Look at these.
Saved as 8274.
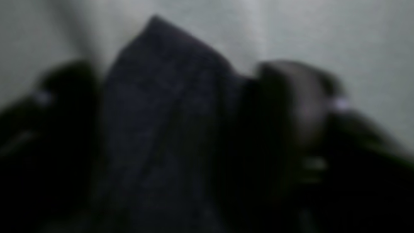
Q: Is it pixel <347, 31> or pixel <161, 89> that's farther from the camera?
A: pixel <347, 31>
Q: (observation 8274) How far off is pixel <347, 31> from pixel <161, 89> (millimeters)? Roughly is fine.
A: 75
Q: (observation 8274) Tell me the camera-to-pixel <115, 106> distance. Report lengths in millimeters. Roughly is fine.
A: 105
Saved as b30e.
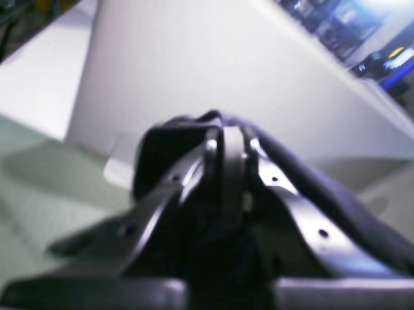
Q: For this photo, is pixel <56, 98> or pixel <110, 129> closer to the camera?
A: pixel <110, 129>
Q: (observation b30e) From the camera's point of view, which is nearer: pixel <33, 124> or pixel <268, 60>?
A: pixel <268, 60>
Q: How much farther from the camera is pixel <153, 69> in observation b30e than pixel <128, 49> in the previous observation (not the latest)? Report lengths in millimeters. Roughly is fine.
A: 314
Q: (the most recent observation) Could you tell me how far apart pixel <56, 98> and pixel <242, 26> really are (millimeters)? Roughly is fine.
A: 504
